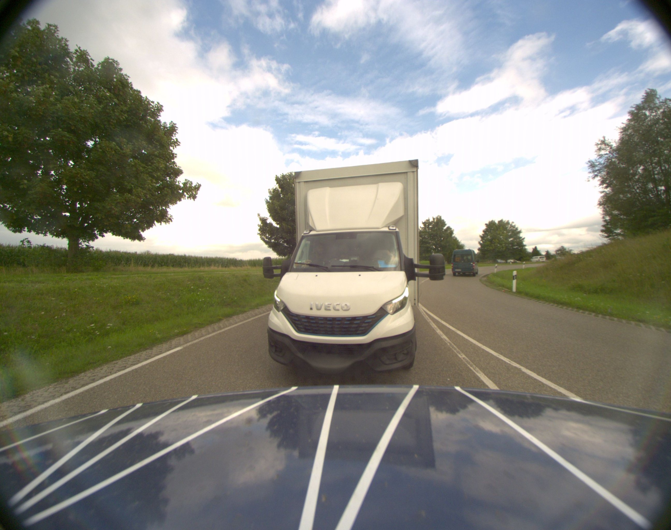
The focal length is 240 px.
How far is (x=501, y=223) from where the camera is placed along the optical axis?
57080 mm

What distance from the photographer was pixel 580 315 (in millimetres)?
7621

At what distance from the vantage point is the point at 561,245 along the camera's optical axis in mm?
73496

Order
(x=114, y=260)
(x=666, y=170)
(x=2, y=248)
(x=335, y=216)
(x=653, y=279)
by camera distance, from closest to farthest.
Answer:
1. (x=335, y=216)
2. (x=653, y=279)
3. (x=666, y=170)
4. (x=2, y=248)
5. (x=114, y=260)

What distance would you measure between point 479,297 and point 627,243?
13.1 metres

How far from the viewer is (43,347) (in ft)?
15.5

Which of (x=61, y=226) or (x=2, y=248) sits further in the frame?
(x=2, y=248)

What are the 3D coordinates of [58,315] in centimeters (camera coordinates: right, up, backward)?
(-650, -112, -550)

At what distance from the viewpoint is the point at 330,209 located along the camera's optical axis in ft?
14.6

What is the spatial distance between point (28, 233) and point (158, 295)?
27.8 feet

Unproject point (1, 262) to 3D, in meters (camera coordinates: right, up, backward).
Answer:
(-21.93, 0.36, -15.43)

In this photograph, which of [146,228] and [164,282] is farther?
[146,228]

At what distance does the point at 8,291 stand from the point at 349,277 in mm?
8115

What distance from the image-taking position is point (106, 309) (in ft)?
20.8

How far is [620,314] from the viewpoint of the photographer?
7714 mm

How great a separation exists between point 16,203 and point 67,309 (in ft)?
26.4

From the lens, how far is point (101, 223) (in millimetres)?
10552

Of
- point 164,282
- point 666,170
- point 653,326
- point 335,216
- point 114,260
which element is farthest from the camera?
point 114,260

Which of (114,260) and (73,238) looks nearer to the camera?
(73,238)

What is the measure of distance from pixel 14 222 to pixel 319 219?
14148 mm

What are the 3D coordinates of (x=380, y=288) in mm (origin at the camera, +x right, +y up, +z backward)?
(579, -271, -3125)

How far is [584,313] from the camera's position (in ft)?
25.7

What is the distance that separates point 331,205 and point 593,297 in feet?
44.5
